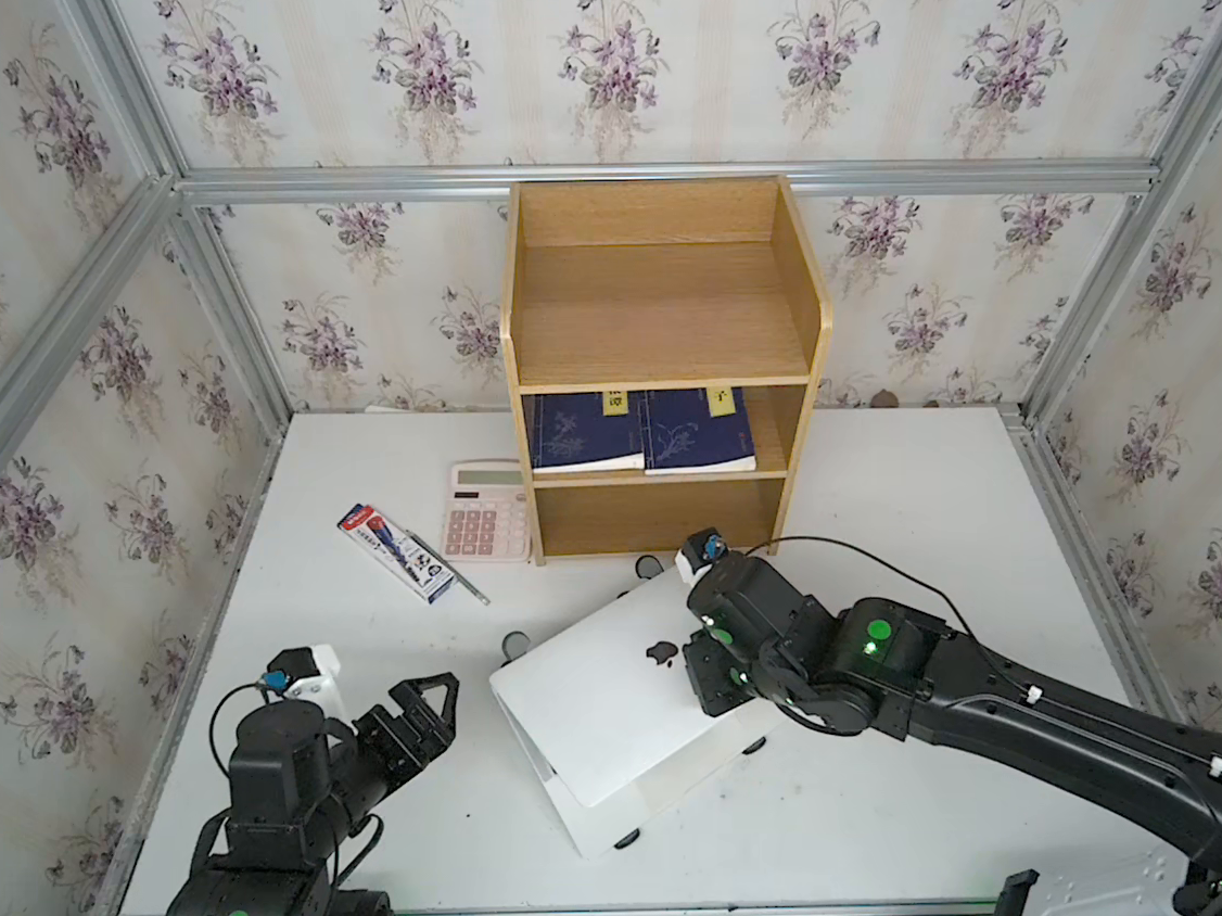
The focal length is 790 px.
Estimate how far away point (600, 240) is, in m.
0.96
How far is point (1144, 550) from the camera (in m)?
1.05
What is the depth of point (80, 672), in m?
0.82
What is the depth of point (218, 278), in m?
1.04
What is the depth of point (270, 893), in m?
0.50
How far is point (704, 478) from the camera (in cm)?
92.3
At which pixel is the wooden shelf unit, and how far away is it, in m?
(713, 288), 0.915 m
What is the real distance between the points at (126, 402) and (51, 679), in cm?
31.2
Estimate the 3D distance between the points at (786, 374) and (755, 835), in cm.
48.9
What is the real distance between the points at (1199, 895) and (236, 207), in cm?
117.8
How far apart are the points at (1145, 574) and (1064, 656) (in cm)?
18.7
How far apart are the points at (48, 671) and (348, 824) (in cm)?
41.7
